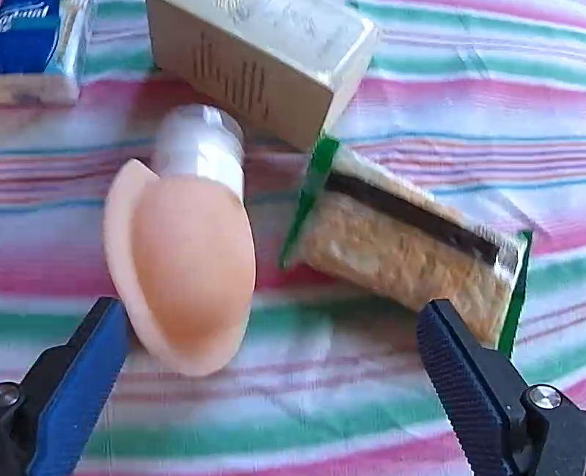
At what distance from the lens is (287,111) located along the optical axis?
0.188 m

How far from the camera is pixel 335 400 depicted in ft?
0.550

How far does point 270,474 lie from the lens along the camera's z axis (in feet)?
0.499

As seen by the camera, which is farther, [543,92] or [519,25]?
[519,25]

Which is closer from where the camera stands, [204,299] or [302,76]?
[204,299]

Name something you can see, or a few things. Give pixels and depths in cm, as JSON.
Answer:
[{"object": "white carton", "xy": [268, 50], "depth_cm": 16.4}, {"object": "peach bottle", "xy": [187, 256], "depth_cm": 13.3}, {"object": "green-edged packet", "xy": [408, 241], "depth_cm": 16.9}, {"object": "striped tablecloth", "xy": [276, 439], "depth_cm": 15.8}, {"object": "blue tissue pack", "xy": [33, 43], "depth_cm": 17.3}]

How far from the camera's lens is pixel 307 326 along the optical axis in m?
0.178

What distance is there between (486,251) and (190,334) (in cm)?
11.8

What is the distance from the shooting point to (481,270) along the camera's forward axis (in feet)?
0.556

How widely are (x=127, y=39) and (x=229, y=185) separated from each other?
0.126 m

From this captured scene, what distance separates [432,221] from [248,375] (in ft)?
0.302

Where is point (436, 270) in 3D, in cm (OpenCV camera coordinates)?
(5.5, 1.3, 16.8)

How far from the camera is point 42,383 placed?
0.076m

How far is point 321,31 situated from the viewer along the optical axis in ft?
0.565

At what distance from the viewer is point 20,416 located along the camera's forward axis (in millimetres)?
68

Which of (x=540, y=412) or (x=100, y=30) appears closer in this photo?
(x=540, y=412)

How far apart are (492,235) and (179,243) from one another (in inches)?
4.82

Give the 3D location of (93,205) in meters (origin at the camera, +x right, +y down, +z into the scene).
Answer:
(-0.084, -0.012, 0.177)
